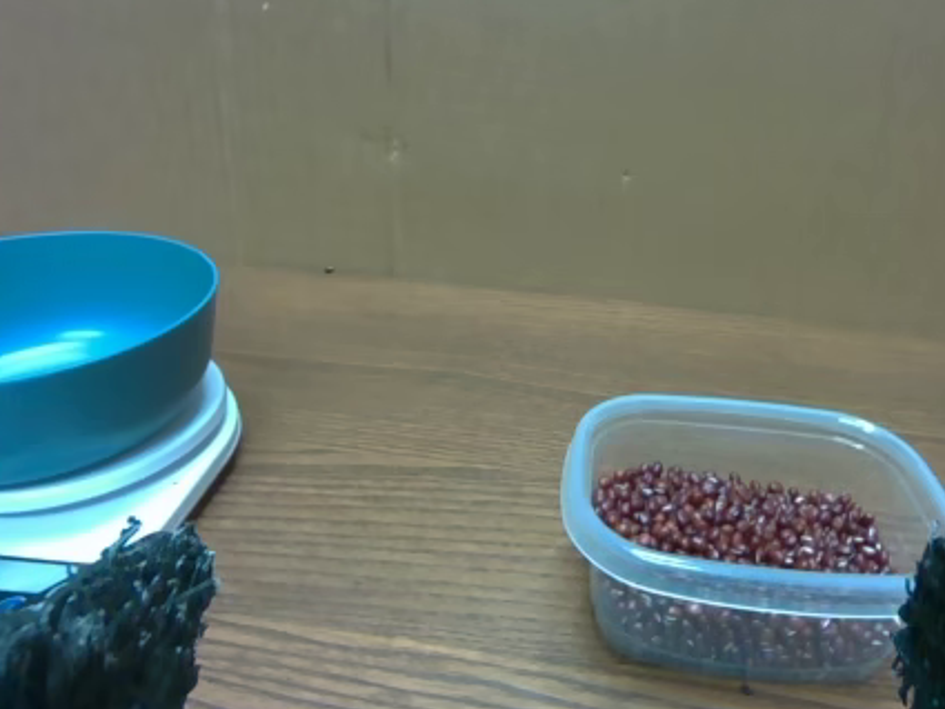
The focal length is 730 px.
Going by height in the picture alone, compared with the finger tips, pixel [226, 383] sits higher.
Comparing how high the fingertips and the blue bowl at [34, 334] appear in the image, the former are lower.
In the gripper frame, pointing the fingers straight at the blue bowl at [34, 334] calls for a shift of 297 millimeters to the left and 107 millimeters down.
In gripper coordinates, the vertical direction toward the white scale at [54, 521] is down.
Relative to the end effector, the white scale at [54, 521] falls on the left.
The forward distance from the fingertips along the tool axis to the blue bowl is 281 millimeters.
